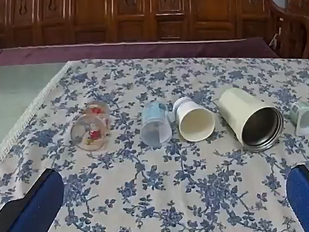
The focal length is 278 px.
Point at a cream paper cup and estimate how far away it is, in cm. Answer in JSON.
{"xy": [194, 121], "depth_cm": 52.4}
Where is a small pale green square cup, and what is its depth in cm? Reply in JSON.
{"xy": [305, 117], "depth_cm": 52.6}
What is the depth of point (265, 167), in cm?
45.8
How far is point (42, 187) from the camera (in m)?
0.097
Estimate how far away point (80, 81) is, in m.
0.786
